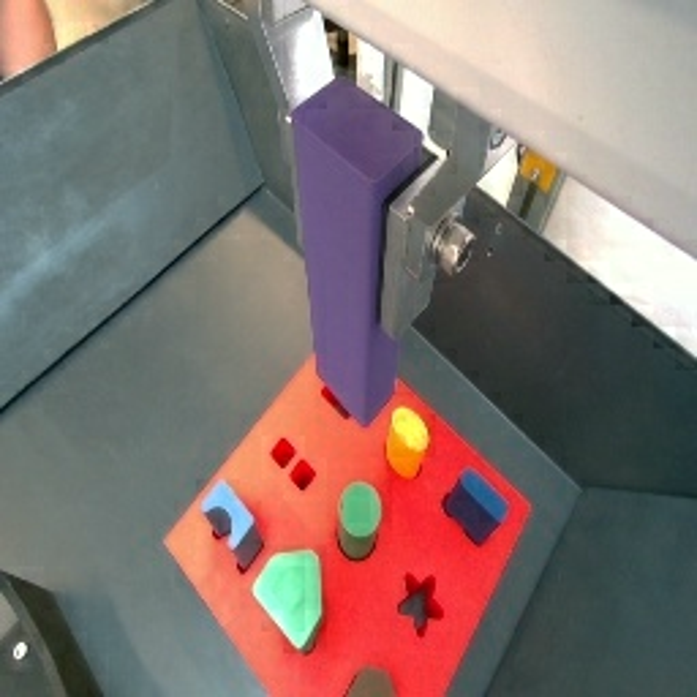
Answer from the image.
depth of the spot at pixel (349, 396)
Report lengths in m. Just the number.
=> 0.187
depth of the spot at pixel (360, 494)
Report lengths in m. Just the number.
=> 0.329
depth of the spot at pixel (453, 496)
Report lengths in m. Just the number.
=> 0.353
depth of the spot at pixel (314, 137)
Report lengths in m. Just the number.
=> 0.120
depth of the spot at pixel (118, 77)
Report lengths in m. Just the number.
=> 0.512
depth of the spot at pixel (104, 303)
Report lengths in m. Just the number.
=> 0.509
